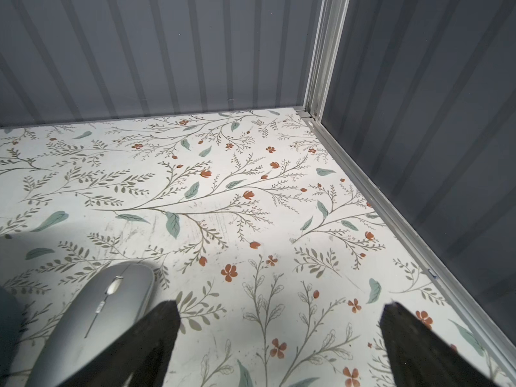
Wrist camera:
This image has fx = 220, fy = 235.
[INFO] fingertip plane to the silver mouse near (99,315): 4.7 cm
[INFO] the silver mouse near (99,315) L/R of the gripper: Left
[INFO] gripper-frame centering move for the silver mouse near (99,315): 14.5 cm to the left / 7.1 cm down
